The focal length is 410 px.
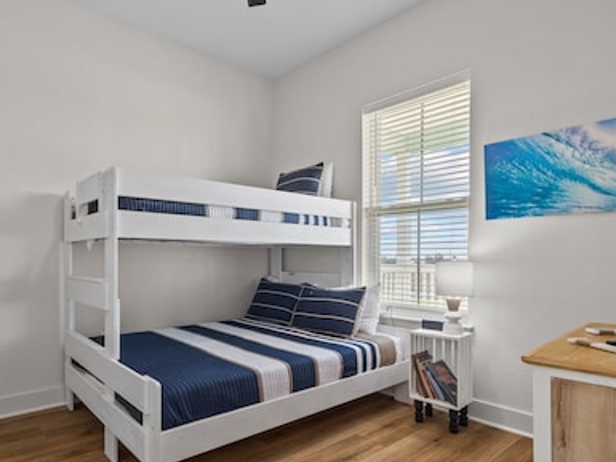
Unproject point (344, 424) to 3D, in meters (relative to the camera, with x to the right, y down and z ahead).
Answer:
(0.21, 1.18, 2.49)

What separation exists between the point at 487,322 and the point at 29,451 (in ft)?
8.81

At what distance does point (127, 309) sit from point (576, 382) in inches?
106

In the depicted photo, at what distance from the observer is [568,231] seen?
2.40m

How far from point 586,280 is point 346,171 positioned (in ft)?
5.75

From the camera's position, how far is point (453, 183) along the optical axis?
287 cm

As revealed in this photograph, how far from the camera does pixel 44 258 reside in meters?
2.50

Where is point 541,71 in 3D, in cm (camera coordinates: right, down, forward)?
(126, -87, 254)

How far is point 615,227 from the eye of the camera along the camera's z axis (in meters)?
2.27

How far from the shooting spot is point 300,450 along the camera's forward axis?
2.13 meters

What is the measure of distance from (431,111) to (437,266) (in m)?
1.12

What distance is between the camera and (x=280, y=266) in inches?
150

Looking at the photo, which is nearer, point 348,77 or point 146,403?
point 146,403

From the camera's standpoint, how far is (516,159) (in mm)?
2572

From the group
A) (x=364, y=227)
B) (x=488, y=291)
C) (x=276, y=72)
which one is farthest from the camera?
(x=276, y=72)

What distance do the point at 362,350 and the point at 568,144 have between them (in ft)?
5.13

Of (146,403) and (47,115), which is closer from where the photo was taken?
(146,403)

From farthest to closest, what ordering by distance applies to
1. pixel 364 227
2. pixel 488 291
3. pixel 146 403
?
pixel 364 227 → pixel 488 291 → pixel 146 403

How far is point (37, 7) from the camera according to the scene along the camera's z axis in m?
2.59

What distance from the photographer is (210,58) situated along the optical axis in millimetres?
3586

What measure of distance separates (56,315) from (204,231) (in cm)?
129

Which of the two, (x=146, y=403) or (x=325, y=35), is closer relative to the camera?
(x=146, y=403)

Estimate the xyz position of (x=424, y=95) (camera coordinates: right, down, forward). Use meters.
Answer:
(0.76, -0.92, 3.01)
